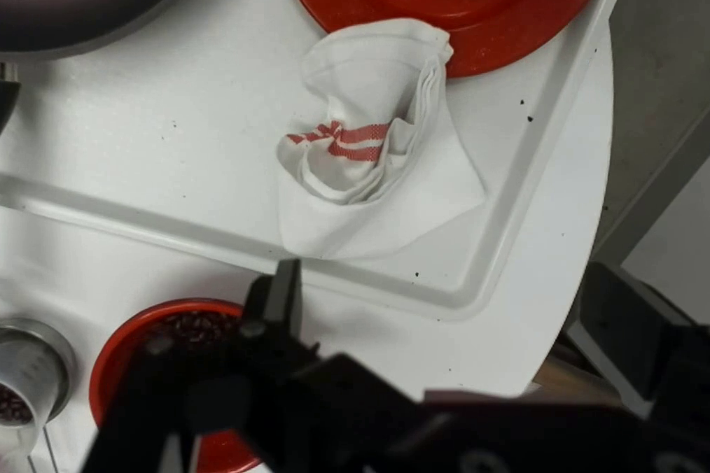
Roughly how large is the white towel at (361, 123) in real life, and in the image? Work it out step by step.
Physical span ≈ 17.3 cm
Edge pixels: (340, 30), (391, 252)
Span in pixels = √((391 - 340)² + (252 - 30)²) = 228 px
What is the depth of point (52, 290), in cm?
41.8
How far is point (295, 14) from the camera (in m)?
0.37
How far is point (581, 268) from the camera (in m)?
0.45
